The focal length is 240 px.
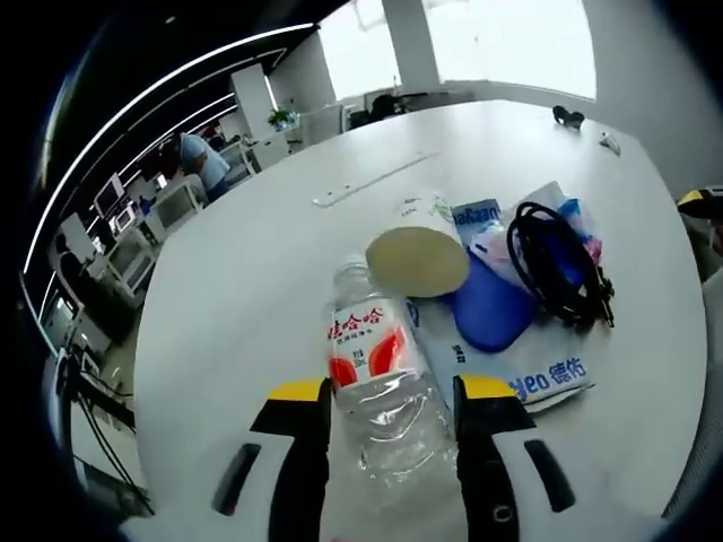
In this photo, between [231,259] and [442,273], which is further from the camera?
[231,259]

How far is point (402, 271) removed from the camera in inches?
6.48

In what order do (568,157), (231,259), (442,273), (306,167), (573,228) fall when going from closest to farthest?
1. (442,273)
2. (573,228)
3. (231,259)
4. (568,157)
5. (306,167)

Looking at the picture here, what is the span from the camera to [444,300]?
0.610ft

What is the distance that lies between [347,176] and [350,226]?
0.201 m

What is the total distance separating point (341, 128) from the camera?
64.21 inches

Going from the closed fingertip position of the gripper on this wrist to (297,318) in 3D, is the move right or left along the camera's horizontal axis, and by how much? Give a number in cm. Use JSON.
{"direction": "left", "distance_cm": 8.0}

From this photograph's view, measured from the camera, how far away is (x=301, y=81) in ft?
11.525

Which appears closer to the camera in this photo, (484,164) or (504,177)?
(504,177)

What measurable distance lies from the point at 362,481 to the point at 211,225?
63.6 cm

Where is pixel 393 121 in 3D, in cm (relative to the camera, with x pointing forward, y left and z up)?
(87.1, -3.9, 67.5)

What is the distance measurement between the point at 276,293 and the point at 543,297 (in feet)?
0.832

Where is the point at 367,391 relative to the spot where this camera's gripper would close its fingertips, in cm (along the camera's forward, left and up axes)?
(-2.1, 0.5, -0.2)

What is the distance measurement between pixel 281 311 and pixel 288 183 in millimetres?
418

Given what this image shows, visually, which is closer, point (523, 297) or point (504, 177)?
point (523, 297)

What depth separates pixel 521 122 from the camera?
64.4 cm

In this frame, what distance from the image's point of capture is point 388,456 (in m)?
0.119

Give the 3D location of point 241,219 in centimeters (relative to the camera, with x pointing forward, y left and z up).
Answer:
(44.1, 31.1, 12.7)

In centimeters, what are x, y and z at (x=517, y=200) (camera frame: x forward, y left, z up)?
(27.8, -18.2, 10.6)

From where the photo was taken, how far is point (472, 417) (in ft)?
0.213

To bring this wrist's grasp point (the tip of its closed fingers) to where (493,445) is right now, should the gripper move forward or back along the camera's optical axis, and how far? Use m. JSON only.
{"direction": "back", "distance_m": 0.074}

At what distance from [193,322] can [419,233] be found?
0.312 meters

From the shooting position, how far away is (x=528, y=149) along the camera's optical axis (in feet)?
1.371

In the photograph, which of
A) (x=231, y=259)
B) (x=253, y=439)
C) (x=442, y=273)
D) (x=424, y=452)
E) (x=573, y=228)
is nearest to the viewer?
(x=253, y=439)

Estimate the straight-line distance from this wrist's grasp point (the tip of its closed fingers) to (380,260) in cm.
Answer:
7.4

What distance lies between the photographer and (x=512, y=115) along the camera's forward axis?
0.747 metres

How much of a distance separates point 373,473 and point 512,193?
14.10 inches
